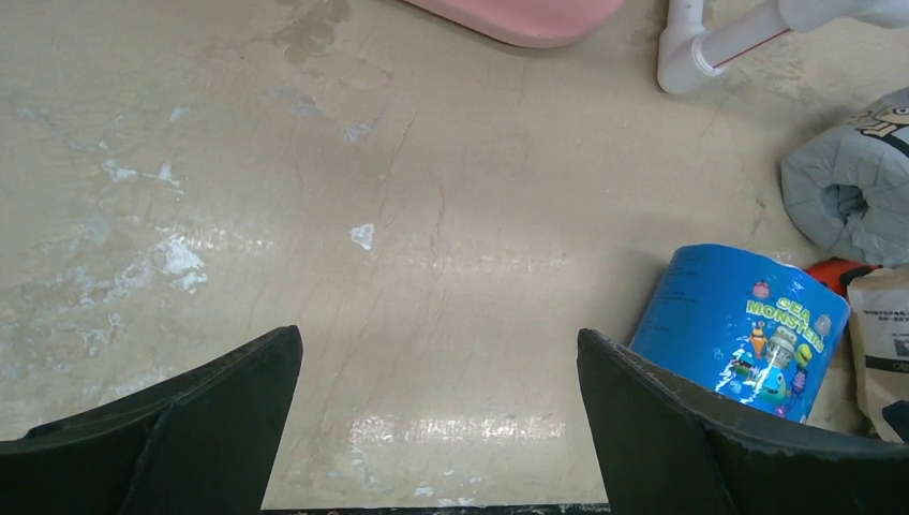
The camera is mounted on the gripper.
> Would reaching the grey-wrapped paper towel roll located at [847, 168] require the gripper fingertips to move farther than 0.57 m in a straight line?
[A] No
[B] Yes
A
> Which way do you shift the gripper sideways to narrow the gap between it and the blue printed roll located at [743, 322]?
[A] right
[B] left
A
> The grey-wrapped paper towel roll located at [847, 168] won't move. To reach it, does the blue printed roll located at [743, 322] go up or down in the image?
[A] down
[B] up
B
